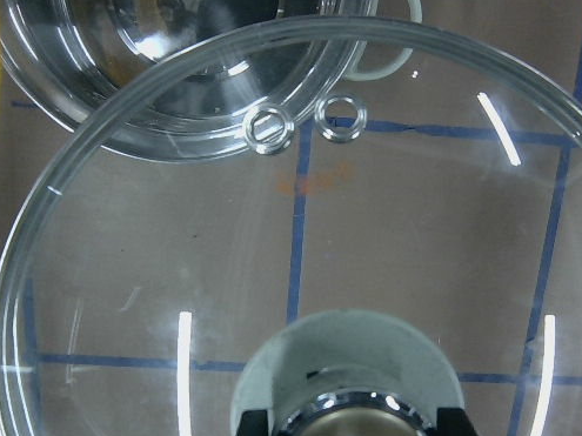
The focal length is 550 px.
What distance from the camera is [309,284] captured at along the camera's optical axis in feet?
1.673

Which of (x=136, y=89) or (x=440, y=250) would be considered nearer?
(x=136, y=89)

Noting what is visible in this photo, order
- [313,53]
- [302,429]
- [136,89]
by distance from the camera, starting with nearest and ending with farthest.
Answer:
1. [302,429]
2. [136,89]
3. [313,53]

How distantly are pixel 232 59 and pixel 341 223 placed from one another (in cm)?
32.4

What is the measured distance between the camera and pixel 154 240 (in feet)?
1.485

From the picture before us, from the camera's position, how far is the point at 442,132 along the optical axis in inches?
18.93

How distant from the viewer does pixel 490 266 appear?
50.7 centimetres

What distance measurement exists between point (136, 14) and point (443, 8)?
9.75 inches

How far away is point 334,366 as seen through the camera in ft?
0.505

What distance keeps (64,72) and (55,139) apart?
124 mm

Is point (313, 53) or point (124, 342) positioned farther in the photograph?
point (124, 342)

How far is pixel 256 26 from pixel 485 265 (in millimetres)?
391

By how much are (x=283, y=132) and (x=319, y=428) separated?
191 mm

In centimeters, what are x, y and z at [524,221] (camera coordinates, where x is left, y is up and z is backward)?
(-21.6, -0.3, -49.8)

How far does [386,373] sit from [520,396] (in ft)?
1.496

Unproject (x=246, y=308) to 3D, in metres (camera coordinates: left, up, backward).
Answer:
(0.042, -0.084, -0.508)

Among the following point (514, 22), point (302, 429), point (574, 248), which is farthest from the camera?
point (574, 248)

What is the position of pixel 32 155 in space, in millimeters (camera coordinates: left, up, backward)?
(224, 54, -485)

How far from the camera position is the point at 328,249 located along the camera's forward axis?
1.650 feet

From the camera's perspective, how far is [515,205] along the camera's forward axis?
0.495 meters

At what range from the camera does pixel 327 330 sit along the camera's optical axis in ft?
0.516

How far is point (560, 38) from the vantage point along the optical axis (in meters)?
0.465
